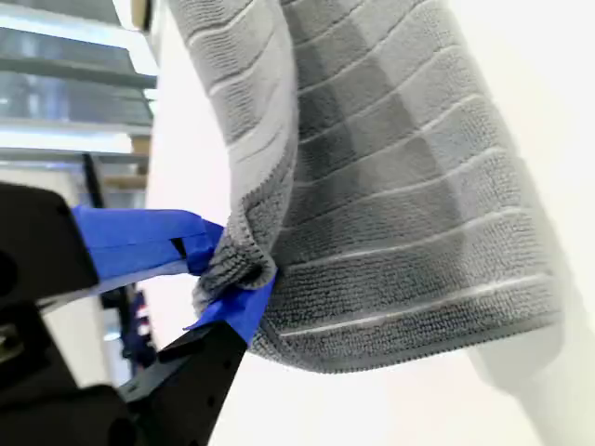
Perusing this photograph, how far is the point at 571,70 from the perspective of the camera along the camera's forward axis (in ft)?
0.520

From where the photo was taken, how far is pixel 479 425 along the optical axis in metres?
0.196

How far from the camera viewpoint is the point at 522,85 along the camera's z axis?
0.567 ft

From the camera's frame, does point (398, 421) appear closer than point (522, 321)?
No

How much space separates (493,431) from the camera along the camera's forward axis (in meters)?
0.191

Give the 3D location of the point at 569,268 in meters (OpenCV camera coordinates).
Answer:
(0.103, 0.018, 0.161)

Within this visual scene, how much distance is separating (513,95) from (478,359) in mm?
117

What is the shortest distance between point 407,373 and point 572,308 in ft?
0.315

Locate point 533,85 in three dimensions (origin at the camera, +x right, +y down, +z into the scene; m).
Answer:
(0.094, -0.055, 0.170)

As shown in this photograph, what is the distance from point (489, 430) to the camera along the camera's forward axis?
0.192 meters

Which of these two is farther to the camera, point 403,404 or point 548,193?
point 403,404

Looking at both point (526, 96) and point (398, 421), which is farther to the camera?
point (398, 421)

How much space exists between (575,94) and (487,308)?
0.087 metres

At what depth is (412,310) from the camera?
15.1 centimetres

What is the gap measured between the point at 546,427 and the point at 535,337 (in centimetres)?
3.7

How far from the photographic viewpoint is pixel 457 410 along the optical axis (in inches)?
8.07

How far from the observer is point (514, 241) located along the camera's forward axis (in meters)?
0.153

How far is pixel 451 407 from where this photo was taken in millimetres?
208

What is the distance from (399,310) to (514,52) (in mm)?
118

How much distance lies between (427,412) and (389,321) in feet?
0.329

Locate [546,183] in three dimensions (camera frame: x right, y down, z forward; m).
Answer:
(0.097, -0.015, 0.168)
